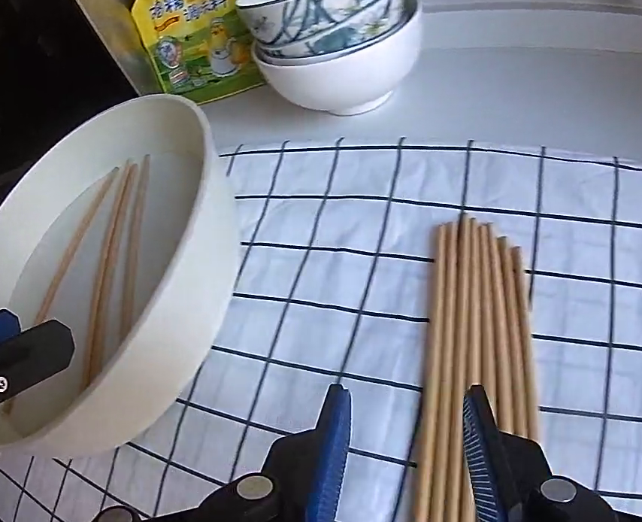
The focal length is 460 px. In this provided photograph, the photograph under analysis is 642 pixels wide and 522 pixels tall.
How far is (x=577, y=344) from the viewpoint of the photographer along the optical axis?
8.26 inches

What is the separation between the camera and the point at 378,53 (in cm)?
29.2

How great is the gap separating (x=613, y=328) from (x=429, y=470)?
0.122 m

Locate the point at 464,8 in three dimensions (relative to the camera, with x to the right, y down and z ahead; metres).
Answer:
(0.116, -0.227, 0.353)

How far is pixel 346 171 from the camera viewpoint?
1.037 ft

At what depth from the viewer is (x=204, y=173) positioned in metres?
0.253

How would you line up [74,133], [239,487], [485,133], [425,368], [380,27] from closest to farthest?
[239,487], [425,368], [380,27], [485,133], [74,133]

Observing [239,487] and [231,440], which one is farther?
[231,440]

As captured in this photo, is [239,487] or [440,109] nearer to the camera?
[239,487]

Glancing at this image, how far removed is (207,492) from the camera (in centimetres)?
23.5

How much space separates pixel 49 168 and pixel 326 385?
336 millimetres

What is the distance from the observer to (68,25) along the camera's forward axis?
1.184ft

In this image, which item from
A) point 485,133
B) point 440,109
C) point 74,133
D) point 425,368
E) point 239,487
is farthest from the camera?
point 74,133

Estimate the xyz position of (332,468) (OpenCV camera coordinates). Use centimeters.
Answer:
(0.1, 4.3, 8.9)

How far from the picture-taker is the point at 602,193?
9.14 inches

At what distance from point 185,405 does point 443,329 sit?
0.164m

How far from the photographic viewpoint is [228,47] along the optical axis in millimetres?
417

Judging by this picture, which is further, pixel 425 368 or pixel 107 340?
pixel 107 340

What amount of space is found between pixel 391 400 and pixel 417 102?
24.2 centimetres

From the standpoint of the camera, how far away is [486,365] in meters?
0.217

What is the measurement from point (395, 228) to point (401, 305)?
53 mm

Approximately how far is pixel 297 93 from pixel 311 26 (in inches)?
2.42

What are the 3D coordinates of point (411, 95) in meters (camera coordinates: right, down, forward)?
(0.071, -0.138, 0.363)
